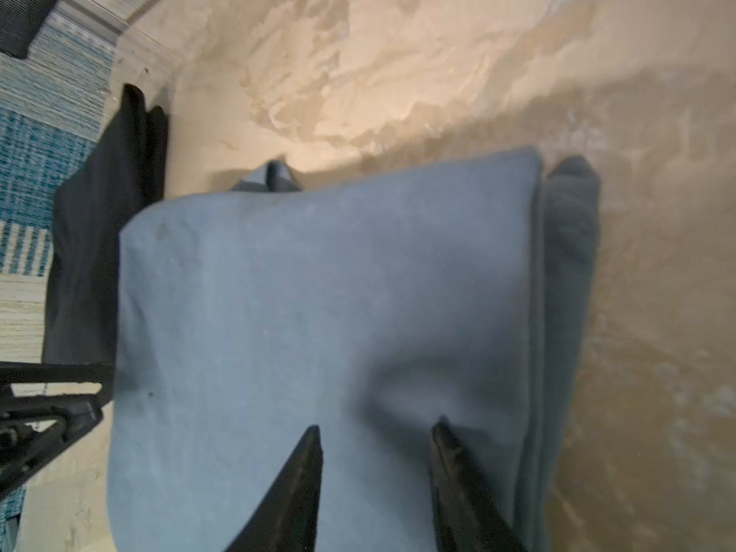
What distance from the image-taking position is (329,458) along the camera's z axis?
113 mm

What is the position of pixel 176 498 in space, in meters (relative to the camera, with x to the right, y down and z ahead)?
(-0.095, 0.104, 0.157)

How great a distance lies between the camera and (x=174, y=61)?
12.06 inches

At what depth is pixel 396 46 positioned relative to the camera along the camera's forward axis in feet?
0.466

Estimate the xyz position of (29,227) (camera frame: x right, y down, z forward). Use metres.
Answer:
(-0.498, -0.067, 0.468)

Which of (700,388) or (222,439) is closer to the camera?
(700,388)

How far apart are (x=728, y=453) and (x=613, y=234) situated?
5.4 centimetres

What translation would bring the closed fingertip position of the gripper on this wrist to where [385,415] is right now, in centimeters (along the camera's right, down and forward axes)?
(0.4, -0.6, 0.8)

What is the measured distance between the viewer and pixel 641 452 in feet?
0.257

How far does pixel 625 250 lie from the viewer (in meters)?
0.085

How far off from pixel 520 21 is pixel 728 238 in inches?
3.60

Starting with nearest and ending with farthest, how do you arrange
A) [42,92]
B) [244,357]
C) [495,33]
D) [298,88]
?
[495,33], [244,357], [298,88], [42,92]

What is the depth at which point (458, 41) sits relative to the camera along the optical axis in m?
0.123

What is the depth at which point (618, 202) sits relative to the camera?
87 mm

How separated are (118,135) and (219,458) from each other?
28.1 centimetres

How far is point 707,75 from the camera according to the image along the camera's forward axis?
0.258ft

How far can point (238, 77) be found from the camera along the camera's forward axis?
226mm

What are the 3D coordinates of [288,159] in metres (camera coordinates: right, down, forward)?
(-0.046, -0.063, 0.180)

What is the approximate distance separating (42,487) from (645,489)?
62.3cm

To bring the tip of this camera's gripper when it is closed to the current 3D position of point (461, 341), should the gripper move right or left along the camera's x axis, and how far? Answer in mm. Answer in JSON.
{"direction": "right", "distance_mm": 26}

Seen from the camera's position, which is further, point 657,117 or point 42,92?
point 42,92

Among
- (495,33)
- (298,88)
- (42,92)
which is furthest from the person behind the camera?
(42,92)

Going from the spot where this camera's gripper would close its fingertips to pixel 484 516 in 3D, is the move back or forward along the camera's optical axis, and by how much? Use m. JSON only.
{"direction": "back", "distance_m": 0.033}

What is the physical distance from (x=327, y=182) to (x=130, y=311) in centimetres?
13.6

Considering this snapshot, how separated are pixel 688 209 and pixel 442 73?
0.094 metres

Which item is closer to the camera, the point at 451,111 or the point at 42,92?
the point at 451,111

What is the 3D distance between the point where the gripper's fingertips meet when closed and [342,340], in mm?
35
